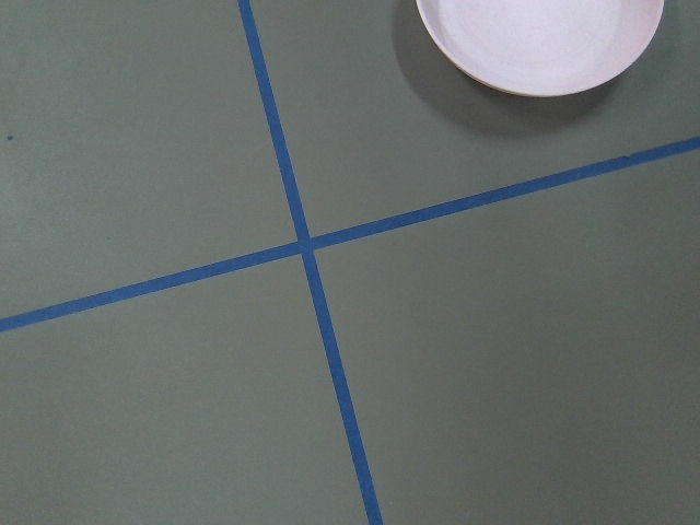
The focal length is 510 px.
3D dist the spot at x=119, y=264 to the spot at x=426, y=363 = 25.2 cm
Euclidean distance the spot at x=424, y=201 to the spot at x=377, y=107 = 8.7 cm
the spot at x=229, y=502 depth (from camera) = 37.7 cm
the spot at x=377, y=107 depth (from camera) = 41.4 cm
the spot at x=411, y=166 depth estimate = 40.7 cm
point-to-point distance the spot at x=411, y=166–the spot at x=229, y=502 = 29.3 cm
